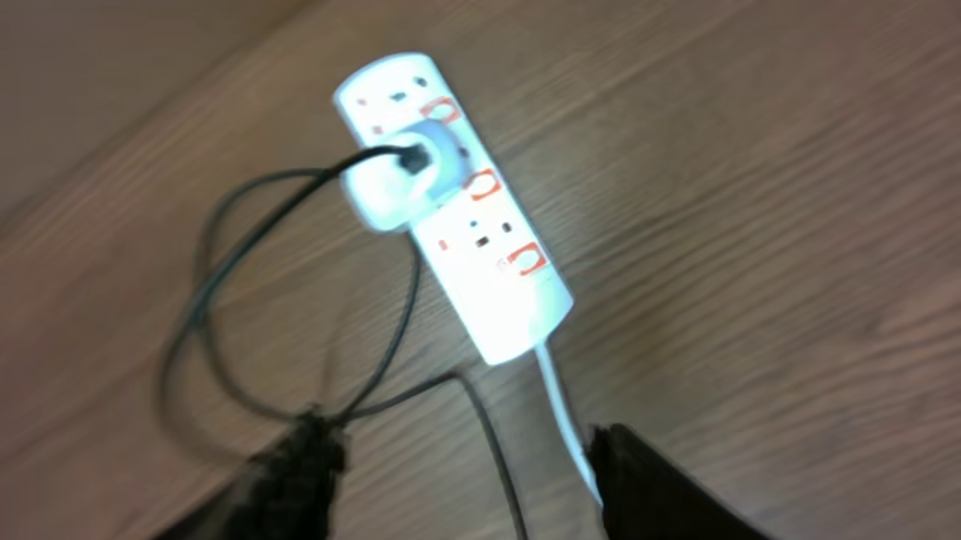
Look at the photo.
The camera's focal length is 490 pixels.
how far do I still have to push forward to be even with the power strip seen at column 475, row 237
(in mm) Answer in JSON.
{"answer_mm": 213}

